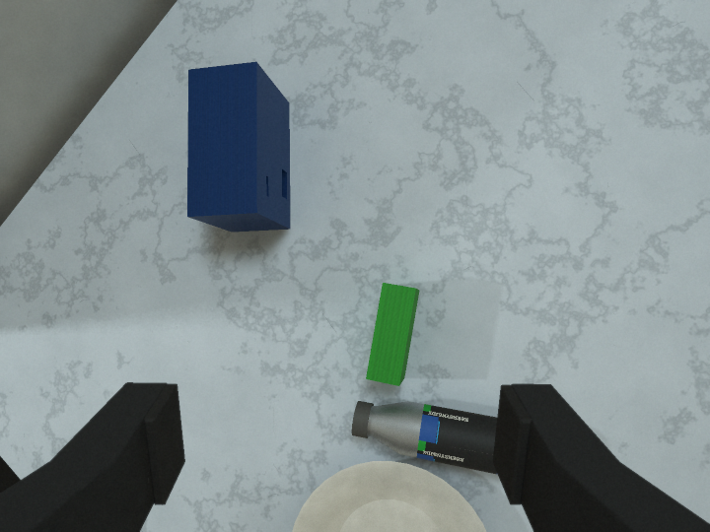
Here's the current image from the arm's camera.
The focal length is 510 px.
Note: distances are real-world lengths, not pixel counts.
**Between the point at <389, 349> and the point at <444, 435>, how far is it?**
8.2 centimeters

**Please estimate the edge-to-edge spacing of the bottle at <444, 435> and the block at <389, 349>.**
1.7 centimeters

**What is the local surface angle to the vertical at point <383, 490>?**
65°

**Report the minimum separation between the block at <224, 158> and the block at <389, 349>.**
11.2 centimeters

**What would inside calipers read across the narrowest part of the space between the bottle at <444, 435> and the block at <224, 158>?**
17.4 centimeters

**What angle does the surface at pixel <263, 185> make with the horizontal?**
89°

